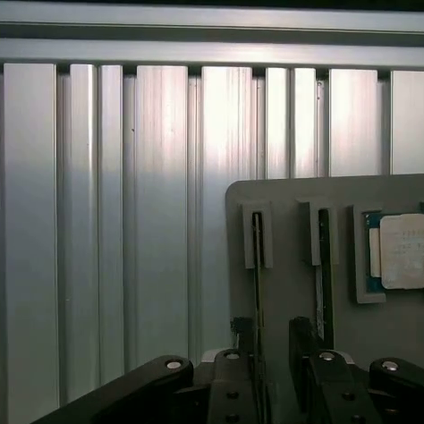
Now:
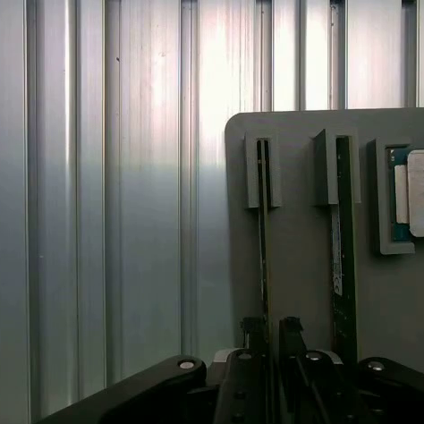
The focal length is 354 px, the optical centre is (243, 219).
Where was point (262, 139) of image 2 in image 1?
[256, 212]
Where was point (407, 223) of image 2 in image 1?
[379, 277]
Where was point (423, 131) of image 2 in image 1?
[395, 194]
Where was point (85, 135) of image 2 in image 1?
[106, 198]
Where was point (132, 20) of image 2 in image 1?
[146, 98]
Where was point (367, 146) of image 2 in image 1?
[346, 208]
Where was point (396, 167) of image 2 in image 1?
[370, 230]
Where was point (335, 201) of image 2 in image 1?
[318, 263]
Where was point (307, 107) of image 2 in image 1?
[296, 173]
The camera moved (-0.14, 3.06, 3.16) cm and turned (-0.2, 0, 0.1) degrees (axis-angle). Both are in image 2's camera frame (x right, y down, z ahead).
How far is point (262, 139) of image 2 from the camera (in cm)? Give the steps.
In image 1: (256, 212)
Lens distortion: small
With the camera's turn undone = (256, 212) rotated by (0.2, 0, -0.1) degrees = (256, 211)
Parallax in y = 211 - 139 = 72 px
Pixels from centre = 211 - 219 = -8 px
Depth = (focal length * move down - pixels from centre * move ahead) / parallax = (354 * 3.06 - (-8) * 3.16) / 72 = (1083.24 - (-25.28)) / 72 = 1108.52 / 72 = 15.4 cm
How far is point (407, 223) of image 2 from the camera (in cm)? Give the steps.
In image 1: (379, 277)
Lens distortion: small
With the camera's turn undone = (379, 277) rotated by (0.2, 0, -0.1) degrees = (379, 275)
Parallax in y = 275 - 223 = 52 px
Pixels from centre = 275 - 219 = 56 px
Depth = (focal length * move down - pixels from centre * move ahead) / parallax = (354 * 3.06 - 56 * 3.16) / 52 = (1083.24 - 176.96) / 52 = 906.28 / 52 = 17.4 cm
